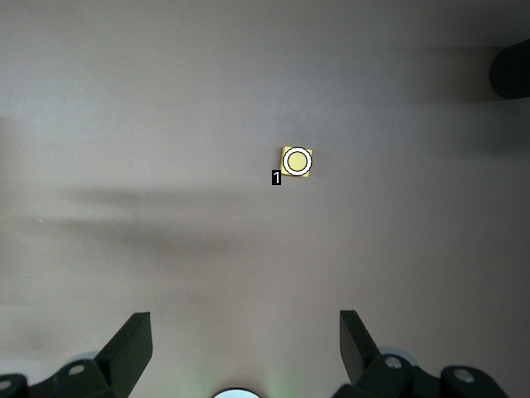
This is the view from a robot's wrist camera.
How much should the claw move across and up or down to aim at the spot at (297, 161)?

Right 70 millimetres, up 80 millimetres.

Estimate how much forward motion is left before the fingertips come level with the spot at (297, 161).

429 millimetres.

